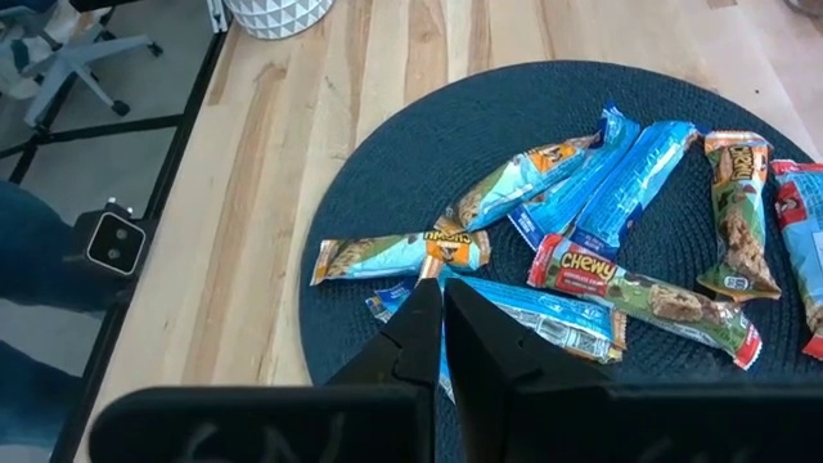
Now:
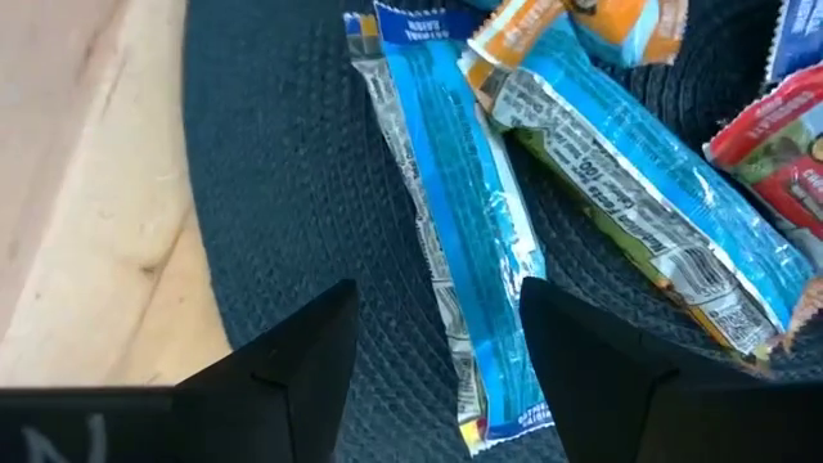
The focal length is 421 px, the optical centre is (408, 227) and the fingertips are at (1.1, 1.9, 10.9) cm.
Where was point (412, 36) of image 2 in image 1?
[394, 297]
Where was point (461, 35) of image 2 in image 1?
[412, 287]
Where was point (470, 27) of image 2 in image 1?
[414, 283]
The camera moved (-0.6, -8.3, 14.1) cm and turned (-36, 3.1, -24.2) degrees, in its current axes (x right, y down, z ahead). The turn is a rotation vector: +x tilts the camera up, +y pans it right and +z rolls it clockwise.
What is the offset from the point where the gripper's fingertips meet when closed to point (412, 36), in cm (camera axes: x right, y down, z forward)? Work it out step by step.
Match in image 1: (394, 297)
Lens distortion: small
Without the rotation = (394, 297) rotated by (36, -3.1, 24.2) degrees = (399, 6)
Parallax in y = 6 - 36 = -30 px
Pixels from centre = 6 - 227 = -221 px
Depth = (focal length * move down - pixels from centre * move ahead) / parallax = (421 * (-8.3) - (-221) * 14.1) / (-30) = (-3494.3 - (-3116.1)) / (-30) = -378.2 / (-30) = 12.6 cm
Right of the camera = (x - centre x) * depth / focal length = (412 - 408) * 12.6 / 421 = 0.1 cm
Down from the camera = (y - centre y) * depth / focal length = (36 - 227) * 12.6 / 421 = -5.7 cm
Offset = (right, down, depth) - fingertips = (0.1, -5.7, 12.6) - (1.1, 1.9, 10.9) = (-1.0, -7.6, 1.7) cm
Would closing now pinch that exact spot? no
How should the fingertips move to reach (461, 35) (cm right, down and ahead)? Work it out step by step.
Match in image 1: (412, 287)
Lens distortion: small
Without the rotation = (412, 287) rotated by (36, -3.1, 24.2) degrees = (422, 3)
Parallax in x = 422 - 461 = -39 px
Pixels from centre = 422 - 408 = 14 px
Depth = (focal length * move right - pixels from centre * move ahead) / parallax = (421 * (-0.6) - 14 * 14.1) / (-39) = (-252.6 - 197.4) / (-39) = -450 / (-39) = 11.5 cm
Right of the camera = (x - centre x) * depth / focal length = (461 - 408) * 11.5 / 421 = 1.4 cm
Down from the camera = (y - centre y) * depth / focal length = (35 - 227) * 11.5 / 421 = -5.2 cm
Offset = (right, down, depth) - fingertips = (1.4, -5.2, 11.5) - (1.1, 1.9, 10.9) = (0.3, -7.1, 0.6) cm
Would closing now pinch that exact spot? no
